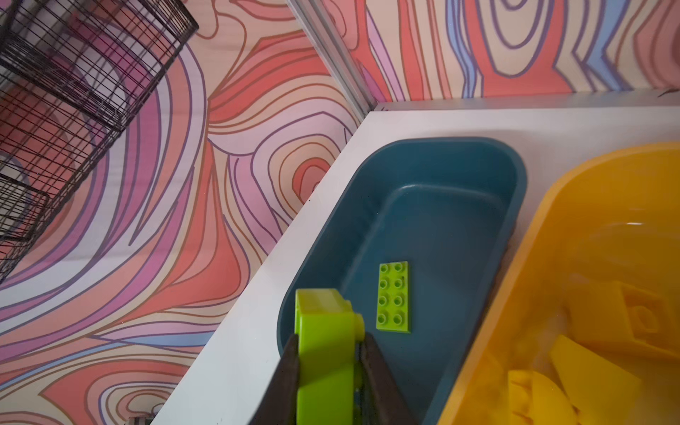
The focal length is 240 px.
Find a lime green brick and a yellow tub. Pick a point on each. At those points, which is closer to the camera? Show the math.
Lime green brick: pixel (329, 328), depth ~ 8.2 cm
Yellow tub: pixel (600, 241), depth ~ 17.1 cm
Depths: 8.2 < 17.1
Closer: lime green brick
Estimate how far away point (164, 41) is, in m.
0.303
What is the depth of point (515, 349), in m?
0.164
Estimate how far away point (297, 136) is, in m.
0.467
